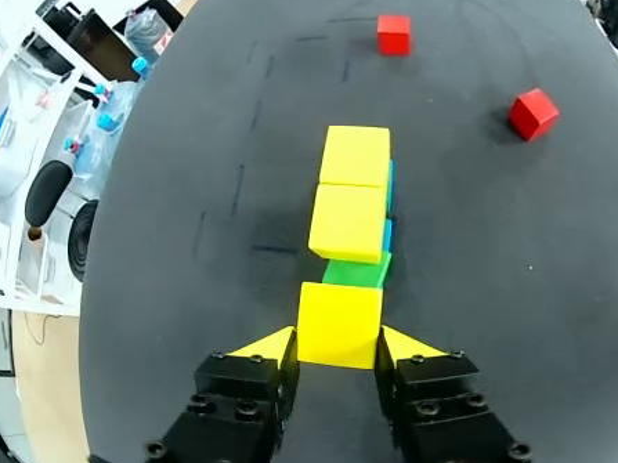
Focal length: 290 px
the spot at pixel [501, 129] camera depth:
19.9 centimeters.
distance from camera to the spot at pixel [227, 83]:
28.7 centimeters.
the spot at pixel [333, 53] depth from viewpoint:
26.1 centimeters.
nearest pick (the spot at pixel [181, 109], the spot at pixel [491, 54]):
The spot at pixel [491, 54].
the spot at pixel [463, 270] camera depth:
18.6 centimeters.
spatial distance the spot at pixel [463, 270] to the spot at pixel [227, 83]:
29.8 centimeters.
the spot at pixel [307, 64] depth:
26.5 centimeters.
